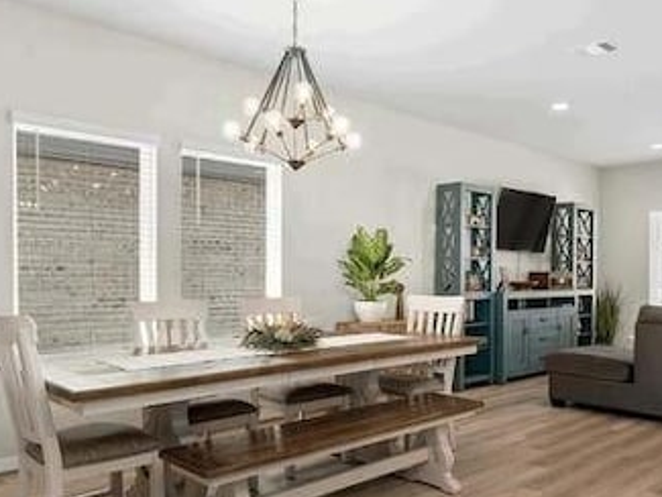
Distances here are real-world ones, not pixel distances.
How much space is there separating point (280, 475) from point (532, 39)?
3204 millimetres

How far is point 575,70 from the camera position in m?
4.87

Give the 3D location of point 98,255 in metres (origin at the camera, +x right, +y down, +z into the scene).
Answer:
(-1.50, 0.06, 4.25)

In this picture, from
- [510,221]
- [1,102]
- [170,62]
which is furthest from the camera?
[510,221]

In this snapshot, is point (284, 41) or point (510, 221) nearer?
point (284, 41)

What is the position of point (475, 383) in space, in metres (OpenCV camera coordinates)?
(1.46, 1.37, 6.35)

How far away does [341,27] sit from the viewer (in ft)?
13.6

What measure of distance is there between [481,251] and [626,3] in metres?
3.39

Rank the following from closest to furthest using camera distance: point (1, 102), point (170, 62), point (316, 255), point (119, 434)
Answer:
point (119, 434)
point (1, 102)
point (170, 62)
point (316, 255)

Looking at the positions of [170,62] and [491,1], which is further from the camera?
[170,62]

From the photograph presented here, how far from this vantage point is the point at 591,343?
27.0 feet

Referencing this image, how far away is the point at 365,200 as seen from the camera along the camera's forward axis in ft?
19.2

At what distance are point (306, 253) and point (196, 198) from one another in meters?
1.07

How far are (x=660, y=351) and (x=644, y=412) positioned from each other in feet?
1.71

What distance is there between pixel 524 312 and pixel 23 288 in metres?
4.86

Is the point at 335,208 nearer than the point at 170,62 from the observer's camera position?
No

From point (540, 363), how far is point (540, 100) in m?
2.91

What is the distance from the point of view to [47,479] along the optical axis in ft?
8.15

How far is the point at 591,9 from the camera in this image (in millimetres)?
3759

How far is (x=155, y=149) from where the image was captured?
4456mm

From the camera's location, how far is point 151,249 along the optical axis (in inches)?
175

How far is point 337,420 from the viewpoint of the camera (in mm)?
3201

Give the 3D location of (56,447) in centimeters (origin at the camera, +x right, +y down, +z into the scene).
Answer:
(-105, 77, 249)
